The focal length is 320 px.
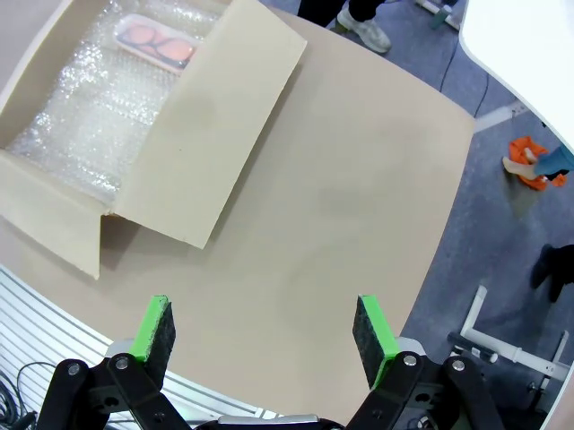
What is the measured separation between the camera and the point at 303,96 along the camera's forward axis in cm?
46.7

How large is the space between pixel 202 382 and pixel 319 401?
0.185 metres

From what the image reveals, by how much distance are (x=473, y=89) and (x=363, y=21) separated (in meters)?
0.758

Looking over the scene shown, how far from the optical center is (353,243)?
18.48 inches

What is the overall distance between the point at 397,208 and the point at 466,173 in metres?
1.289

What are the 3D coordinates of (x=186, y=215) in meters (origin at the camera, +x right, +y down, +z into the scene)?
(-0.126, -0.007, 0.390)

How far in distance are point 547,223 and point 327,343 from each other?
1935mm

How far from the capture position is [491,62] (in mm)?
535

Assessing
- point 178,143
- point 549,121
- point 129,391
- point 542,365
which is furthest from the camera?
point 542,365

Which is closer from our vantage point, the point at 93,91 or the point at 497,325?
the point at 93,91

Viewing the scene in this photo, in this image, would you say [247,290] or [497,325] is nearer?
[247,290]

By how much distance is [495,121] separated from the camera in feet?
2.681

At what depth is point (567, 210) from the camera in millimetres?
1608

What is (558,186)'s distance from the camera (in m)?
1.599

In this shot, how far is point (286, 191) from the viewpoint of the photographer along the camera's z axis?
46.0 cm

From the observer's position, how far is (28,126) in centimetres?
37.9

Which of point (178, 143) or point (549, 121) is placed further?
point (549, 121)

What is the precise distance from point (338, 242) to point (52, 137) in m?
0.477

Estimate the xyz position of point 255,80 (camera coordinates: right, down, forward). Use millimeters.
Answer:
(-43, -188, 402)

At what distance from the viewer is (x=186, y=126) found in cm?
36.5

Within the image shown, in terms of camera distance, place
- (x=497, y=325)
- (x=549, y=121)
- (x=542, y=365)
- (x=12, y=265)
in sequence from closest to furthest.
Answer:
1. (x=12, y=265)
2. (x=549, y=121)
3. (x=542, y=365)
4. (x=497, y=325)

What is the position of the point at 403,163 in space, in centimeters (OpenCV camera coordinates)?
(18.2, -9.1, 48.3)

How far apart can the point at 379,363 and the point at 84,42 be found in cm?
59.6
